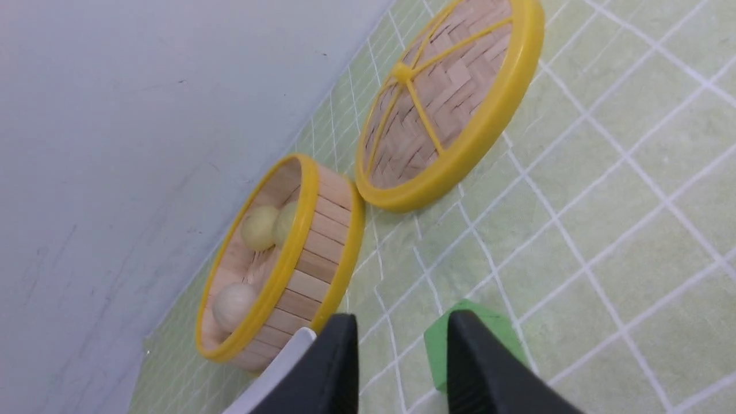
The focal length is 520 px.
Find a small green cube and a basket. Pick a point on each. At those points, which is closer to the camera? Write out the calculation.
Small green cube: pixel (438, 354), depth ≈ 27.0 cm
Basket: pixel (305, 269), depth ≈ 44.7 cm
Compare the depths: 27.0 < 44.7
Closer to the camera: small green cube
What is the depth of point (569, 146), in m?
0.303
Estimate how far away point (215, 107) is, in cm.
81.5
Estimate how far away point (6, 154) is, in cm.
81.5
